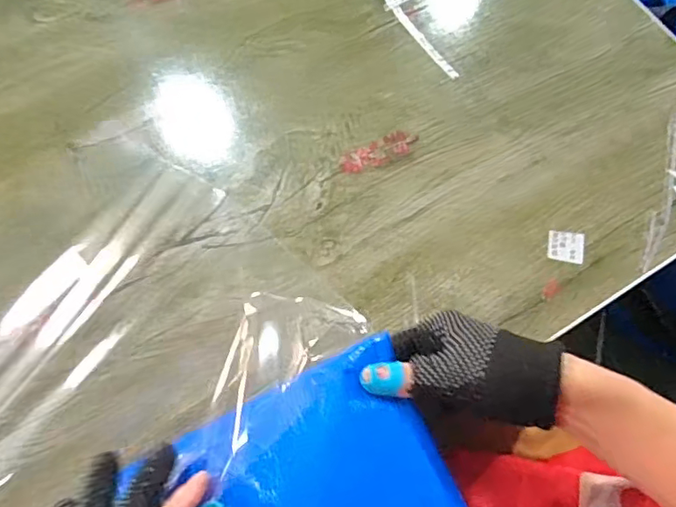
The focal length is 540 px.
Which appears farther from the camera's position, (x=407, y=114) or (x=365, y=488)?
(x=407, y=114)

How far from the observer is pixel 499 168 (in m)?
0.472

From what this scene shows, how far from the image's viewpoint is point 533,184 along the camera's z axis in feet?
1.529

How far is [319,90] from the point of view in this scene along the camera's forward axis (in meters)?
0.510

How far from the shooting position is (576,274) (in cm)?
43.3

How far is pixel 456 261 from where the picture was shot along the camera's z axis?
0.440 m

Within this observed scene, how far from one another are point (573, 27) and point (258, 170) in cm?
34.6

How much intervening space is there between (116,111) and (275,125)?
0.145m

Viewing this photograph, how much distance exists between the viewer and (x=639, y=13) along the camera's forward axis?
531 millimetres

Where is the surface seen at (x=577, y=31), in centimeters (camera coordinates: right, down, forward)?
(24.0, -22.3, 52.4)

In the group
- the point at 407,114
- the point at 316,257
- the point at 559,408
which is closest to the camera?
the point at 559,408

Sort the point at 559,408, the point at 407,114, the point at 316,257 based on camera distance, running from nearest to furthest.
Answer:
the point at 559,408, the point at 316,257, the point at 407,114

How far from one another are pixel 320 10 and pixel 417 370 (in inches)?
15.12

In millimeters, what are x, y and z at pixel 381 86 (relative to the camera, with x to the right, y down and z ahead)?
(41, -157, 508)

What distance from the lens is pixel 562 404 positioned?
315 millimetres

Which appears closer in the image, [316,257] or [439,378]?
[439,378]

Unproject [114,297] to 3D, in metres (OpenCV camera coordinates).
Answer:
(-0.171, 0.034, 0.434)

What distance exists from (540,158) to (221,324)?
30.9 centimetres

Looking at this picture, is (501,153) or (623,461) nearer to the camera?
(623,461)

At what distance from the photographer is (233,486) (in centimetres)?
31.4

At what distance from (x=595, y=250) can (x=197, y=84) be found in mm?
388

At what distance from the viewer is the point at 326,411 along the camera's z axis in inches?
13.22
